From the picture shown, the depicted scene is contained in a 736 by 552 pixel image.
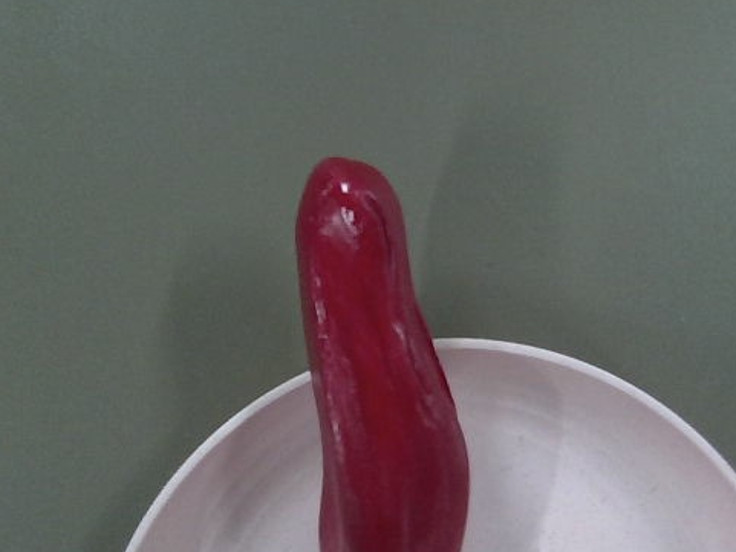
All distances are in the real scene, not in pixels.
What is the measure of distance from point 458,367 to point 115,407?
0.110 metres

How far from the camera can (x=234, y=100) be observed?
0.775ft

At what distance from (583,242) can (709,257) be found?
4.1cm

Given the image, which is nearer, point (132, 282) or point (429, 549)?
point (429, 549)

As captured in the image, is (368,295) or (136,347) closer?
(368,295)

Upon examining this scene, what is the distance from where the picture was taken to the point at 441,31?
0.238m

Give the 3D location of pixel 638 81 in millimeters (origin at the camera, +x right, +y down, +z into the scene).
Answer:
(90, -65, 236)

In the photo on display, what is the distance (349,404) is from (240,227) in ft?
0.306

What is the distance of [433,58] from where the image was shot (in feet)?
0.778

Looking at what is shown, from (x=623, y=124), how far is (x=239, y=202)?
13.0 centimetres

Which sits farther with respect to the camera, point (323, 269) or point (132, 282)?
point (132, 282)

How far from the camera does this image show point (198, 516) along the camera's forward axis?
0.673 feet

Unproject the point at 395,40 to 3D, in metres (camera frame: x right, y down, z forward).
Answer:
(0.009, -0.079, 0.238)

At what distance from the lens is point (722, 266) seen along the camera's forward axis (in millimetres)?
230

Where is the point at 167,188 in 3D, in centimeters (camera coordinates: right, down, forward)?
(-6.6, -2.9, 23.4)

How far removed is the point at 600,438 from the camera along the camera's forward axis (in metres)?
0.215

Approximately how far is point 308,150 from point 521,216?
73 mm

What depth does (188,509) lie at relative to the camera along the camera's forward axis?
0.202m

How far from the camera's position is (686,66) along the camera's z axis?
236mm

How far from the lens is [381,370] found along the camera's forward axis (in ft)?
0.525

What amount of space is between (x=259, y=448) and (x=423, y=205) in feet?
0.303
